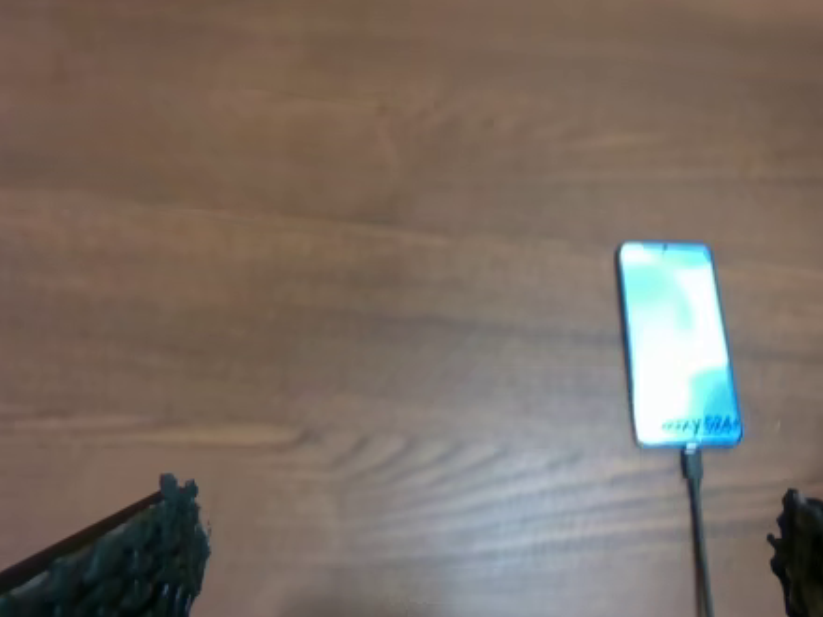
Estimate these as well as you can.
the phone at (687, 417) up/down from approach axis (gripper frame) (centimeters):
down: 18
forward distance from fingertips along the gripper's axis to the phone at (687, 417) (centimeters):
28
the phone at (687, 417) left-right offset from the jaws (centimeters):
right: 13
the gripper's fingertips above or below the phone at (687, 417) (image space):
below
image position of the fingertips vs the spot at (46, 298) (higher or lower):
lower
